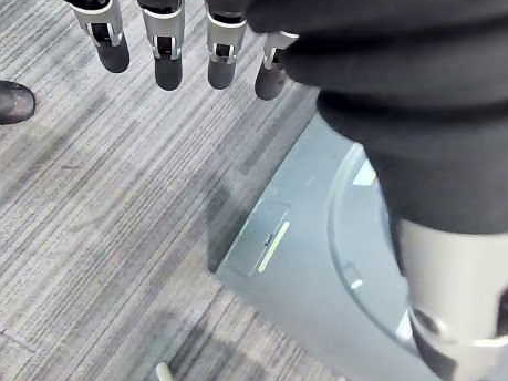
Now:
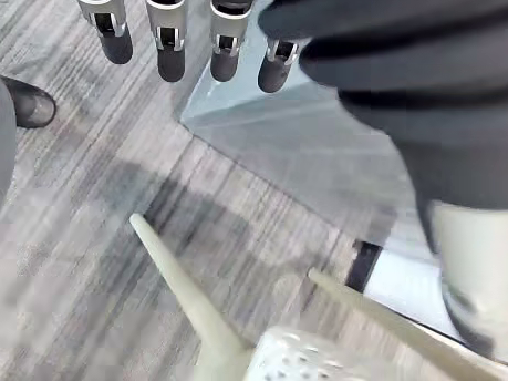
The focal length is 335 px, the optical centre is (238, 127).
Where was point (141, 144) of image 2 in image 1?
[175, 293]
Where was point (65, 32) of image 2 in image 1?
[125, 191]
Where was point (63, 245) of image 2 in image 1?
out of view
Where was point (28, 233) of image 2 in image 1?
[66, 380]
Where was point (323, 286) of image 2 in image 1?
out of view
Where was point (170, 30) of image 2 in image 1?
on the gripper
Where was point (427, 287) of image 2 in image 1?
out of view
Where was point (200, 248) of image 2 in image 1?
out of view
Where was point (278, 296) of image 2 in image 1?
out of view
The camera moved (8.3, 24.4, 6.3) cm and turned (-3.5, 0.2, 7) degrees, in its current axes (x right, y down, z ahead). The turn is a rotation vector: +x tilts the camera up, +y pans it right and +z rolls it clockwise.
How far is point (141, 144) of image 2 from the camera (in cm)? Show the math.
Match in image 1: (175, 293)
Lens distortion: small
With the camera's turn undone = (175, 293) rotated by (3.5, -0.2, -7) degrees = (194, 275)
Disparity in y = 275 - 144 = 131 px
Pixels from centre = 275 - 127 = 148 px
Depth = (focal length × move down - pixels from centre × move ahead) / disparity = (335 × 24.4 - 148 × 6.3) / 131 = (8174 - 932.4) / 131 = 7241.6 / 131 = 55.3 cm
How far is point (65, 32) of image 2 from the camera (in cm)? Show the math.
Match in image 1: (125, 191)
Lens distortion: small
With the camera's turn undone = (125, 191) rotated by (3.5, -0.2, -7) degrees = (132, 183)
Disparity in y = 183 - 32 = 151 px
Pixels from centre = 183 - 127 = 56 px
Depth = (focal length × move down - pixels from centre × move ahead) / disparity = (335 × 24.4 - 56 × 6.3) / 151 = (8174 - 352.8) / 151 = 7821.2 / 151 = 51.8 cm
